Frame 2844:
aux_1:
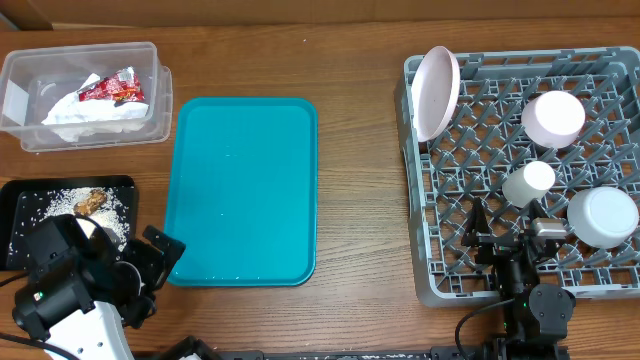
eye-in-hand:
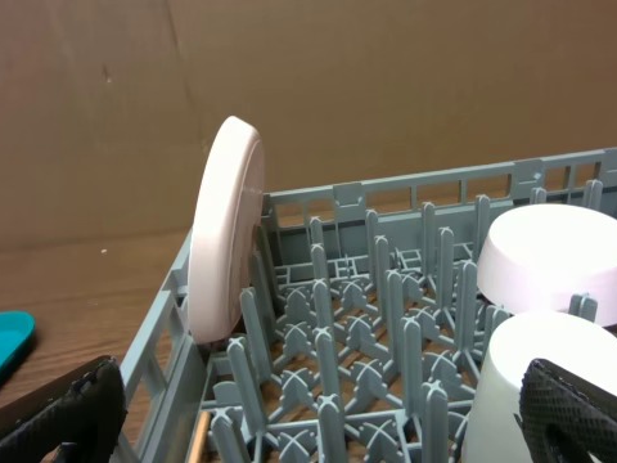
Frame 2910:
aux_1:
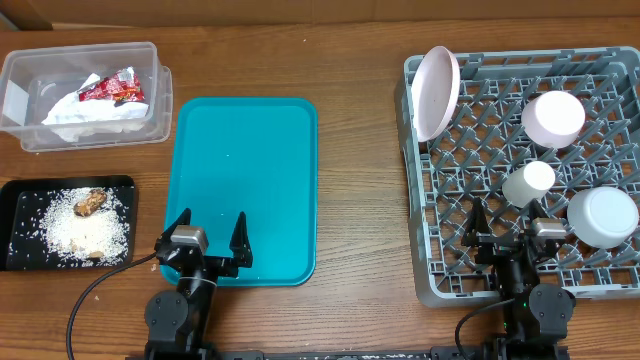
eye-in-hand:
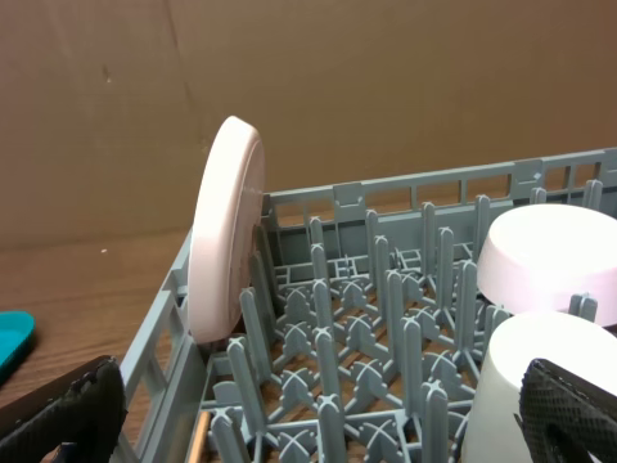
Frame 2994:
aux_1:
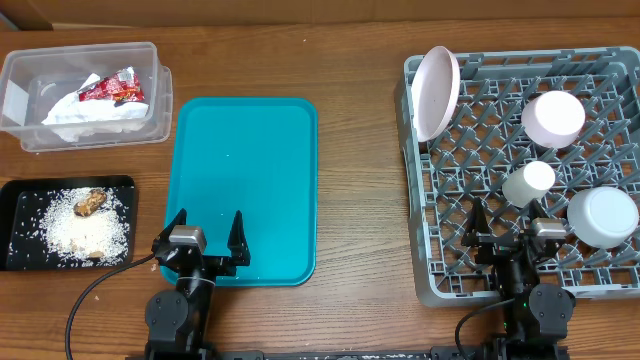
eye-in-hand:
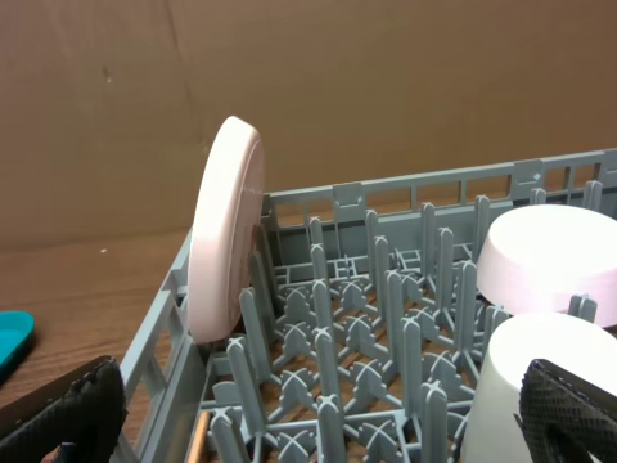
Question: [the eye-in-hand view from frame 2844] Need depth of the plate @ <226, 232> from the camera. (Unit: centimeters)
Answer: Estimated at 26.4 cm.

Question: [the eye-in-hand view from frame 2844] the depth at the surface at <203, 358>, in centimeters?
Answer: The depth is 33.6 cm.

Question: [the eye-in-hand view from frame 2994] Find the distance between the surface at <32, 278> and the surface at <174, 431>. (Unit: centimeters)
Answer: Roughly 42.4 cm.

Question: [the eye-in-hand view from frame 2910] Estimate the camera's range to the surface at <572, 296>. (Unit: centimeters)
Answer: It's roughly 27.2 cm from the lens.

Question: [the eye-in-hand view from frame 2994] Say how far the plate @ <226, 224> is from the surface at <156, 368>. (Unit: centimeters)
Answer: ~9.8 cm

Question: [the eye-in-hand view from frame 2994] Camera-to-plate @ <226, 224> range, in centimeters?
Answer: 26.3 cm from the camera.

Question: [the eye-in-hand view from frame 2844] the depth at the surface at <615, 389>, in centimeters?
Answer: It's about 15.7 cm away.

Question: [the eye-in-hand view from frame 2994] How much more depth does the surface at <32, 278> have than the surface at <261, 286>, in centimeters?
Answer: Estimated 21.9 cm.

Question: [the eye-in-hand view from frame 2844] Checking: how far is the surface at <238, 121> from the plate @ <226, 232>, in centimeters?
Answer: Close to 9.1 cm.

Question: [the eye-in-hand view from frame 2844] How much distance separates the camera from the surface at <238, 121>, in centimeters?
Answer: The depth is 30.6 cm.

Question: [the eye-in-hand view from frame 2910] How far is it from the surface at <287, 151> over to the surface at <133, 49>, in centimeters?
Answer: Close to 23.4 cm.

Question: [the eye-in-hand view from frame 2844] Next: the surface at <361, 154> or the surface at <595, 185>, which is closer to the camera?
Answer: The surface at <595, 185> is nearer the lens.

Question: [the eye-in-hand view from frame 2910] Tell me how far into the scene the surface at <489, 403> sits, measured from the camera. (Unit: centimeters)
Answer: Somewhere near 18.3 cm.

